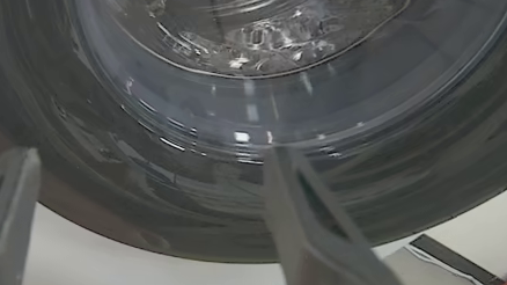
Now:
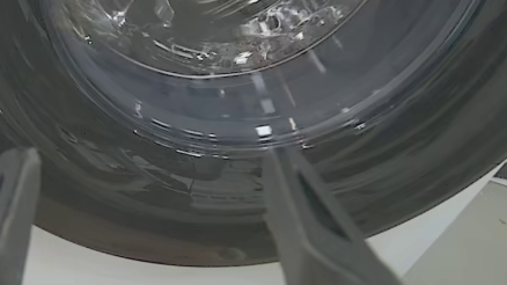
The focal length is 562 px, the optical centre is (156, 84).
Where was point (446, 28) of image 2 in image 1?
[425, 91]
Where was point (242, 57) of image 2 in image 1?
[238, 62]
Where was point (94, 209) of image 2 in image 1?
[52, 164]
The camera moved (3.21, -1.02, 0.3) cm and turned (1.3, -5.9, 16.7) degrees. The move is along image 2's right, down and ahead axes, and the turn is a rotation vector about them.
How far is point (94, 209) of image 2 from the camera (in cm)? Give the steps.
In image 1: (52, 164)
Lens distortion: small
Without the rotation = (52, 164) rotated by (-1.3, 5.9, -16.7) degrees = (139, 194)
Disparity in x = 139 - 94 = 45 px
Pixels from centre = 139 - 156 = -17 px
Depth = (focal length × move right - pixels from centre × move ahead) / disparity = (562 × 3.21 - (-17) × 0.3) / 45 = (1804.02 - (-5.1)) / 45 = 1809.12 / 45 = 40.2 cm
